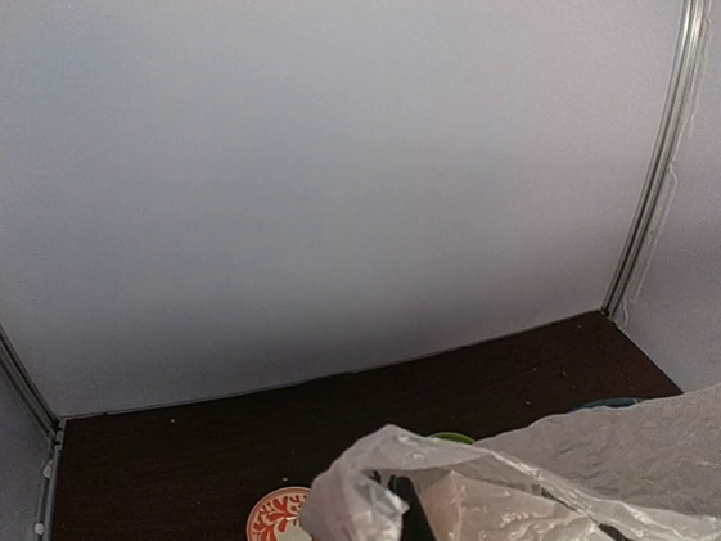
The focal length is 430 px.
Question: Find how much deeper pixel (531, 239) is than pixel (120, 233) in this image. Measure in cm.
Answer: 22.2

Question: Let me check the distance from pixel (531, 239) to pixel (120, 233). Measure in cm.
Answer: 65.2

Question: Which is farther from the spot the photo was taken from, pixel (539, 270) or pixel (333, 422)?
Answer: pixel (539, 270)

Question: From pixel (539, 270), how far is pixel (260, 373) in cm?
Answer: 53.6

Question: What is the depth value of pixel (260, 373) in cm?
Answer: 69.1

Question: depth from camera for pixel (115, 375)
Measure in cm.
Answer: 60.5

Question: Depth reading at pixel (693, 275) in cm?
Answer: 68.5

